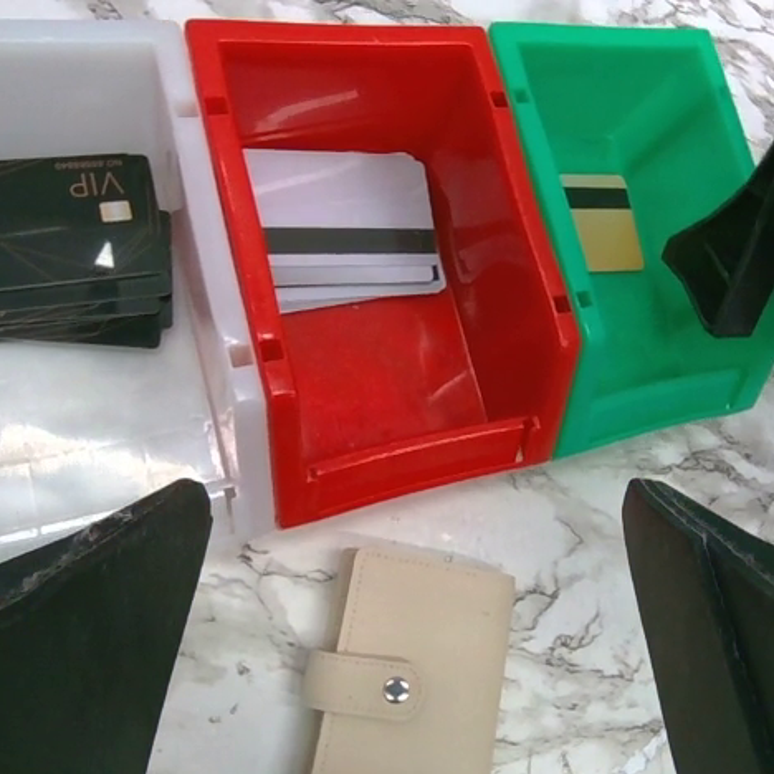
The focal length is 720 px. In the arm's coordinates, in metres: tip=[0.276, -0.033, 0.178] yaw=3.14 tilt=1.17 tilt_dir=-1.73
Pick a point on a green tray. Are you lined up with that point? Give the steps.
Green tray: pixel (619, 91)
Spot straight below the gripper: (295, 551)
Gap right in the picture ≈ 0.139 m
Gap up in the picture ≈ 0.224 m
Picture right, in the arm's axes = (cos(yaw), sin(yaw)) = (cos(3.14), sin(3.14)) = (-1.000, 0.002)
Picture up, in the arm's axes = (-sin(yaw), cos(yaw)) = (-0.002, -1.000)
Move = gap right * picture right + gap up * picture up = 0.139 * (-1.000, 0.002) + 0.224 * (-0.002, -1.000) = (-0.139, -0.224) m
Target = tip + move = (0.276, -0.033) + (-0.139, -0.224) = (0.137, -0.257) m
Distance to move = sqrt((-0.139)^2 + (-0.224)^2) = 0.264 m
Lined up (within 0.02 m)? 0.264 >= 0.02, so no
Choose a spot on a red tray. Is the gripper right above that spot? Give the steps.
Red tray: pixel (414, 384)
Spot straight below the gripper: (295, 551)
Gap right in the picture ≈ 0.049 m
Gap up in the picture ≈ 0.077 m
Picture right, in the arm's axes = (cos(yaw), sin(yaw)) = (cos(3.14), sin(3.14)) = (-1.000, 0.002)
Picture up, in the arm's axes = (-sin(yaw), cos(yaw)) = (-0.002, -1.000)
Move = gap right * picture right + gap up * picture up = 0.049 * (-1.000, 0.002) + 0.077 * (-0.002, -1.000) = (-0.049, -0.077) m
Target = tip + move = (0.276, -0.033) + (-0.049, -0.077) = (0.227, -0.110) m
Distance to move = sqrt((-0.049)^2 + (-0.077)^2) = 0.091 m
Lined up (within 0.02 m)? 0.091 >= 0.02, so no
